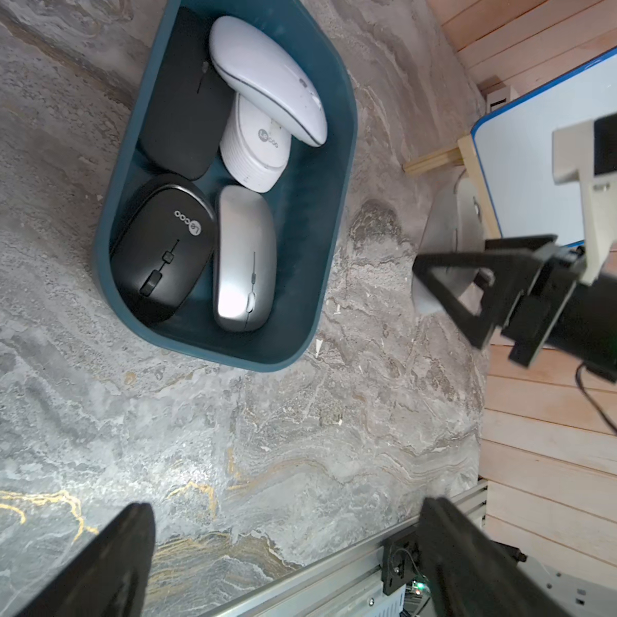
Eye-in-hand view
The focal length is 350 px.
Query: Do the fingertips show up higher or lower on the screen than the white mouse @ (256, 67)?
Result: The fingertips are lower in the photo.
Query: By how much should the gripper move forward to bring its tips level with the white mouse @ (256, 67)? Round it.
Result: Along where the gripper points, the separation between its tips and the white mouse @ (256, 67) is 22 centimeters.
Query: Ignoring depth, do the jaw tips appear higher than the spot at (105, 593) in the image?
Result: Yes.
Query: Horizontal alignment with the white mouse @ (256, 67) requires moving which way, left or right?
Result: Measured against the claw, the white mouse @ (256, 67) lies left.
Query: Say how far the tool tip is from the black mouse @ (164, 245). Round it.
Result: The separation between the fingertips and the black mouse @ (164, 245) measures 17 centimeters.
